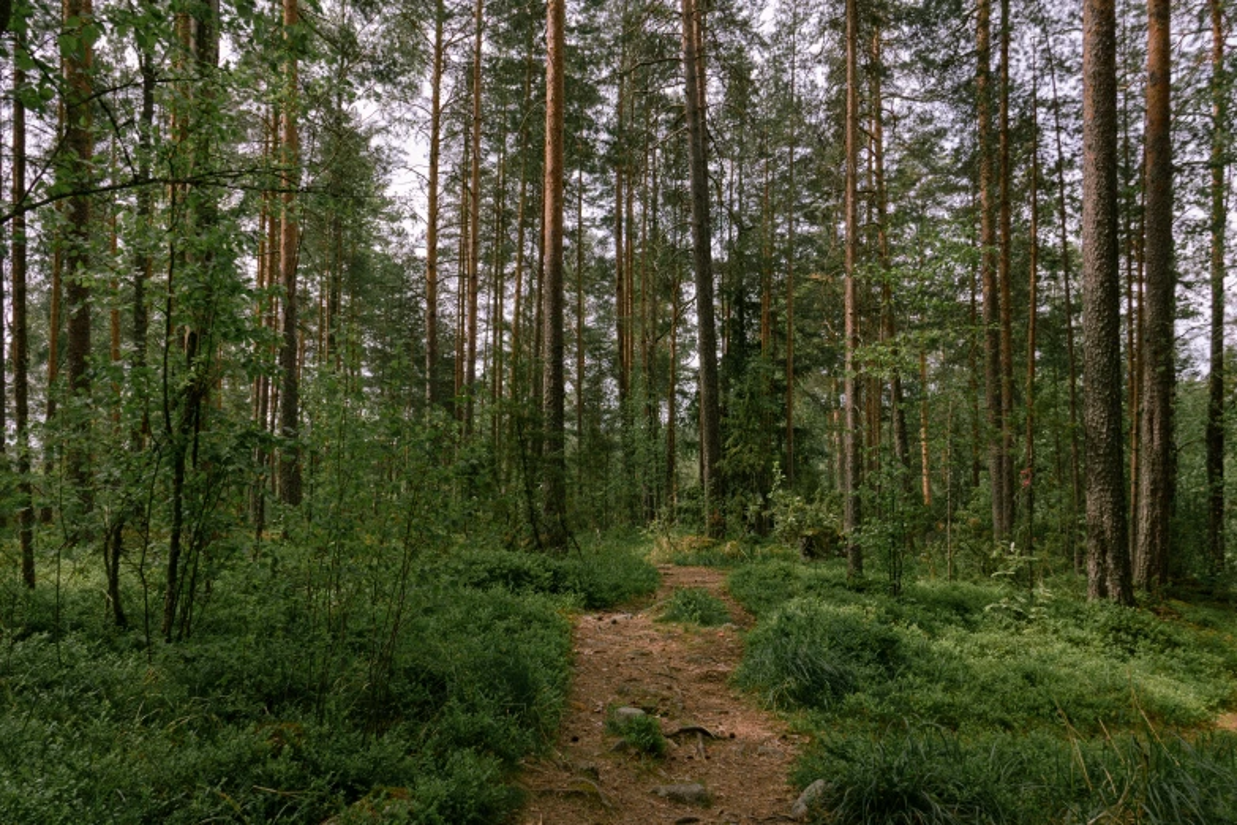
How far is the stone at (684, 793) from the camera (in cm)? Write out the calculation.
Opposite edges: (654, 793), (708, 793)
Actual size ≈ 33.3 cm
Size in the image = 708 − 654 = 54 px
Focal length ≈ 620 px
Distance from the camera = focal length × actual size ÷ size in the image = 620 × 33.3 ÷ 54 = 382.3 cm
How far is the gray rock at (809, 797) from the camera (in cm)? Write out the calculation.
Opposite edges: (824, 779), (793, 818)
Actual size ≈ 27.9 cm
Size in the image = √((824 − 793)² + (818 − 779)²) = 50 px
Distance from the camera = focal length × actual size ÷ size in the image = 620 × 27.9 ÷ 50 = 346.0 cm
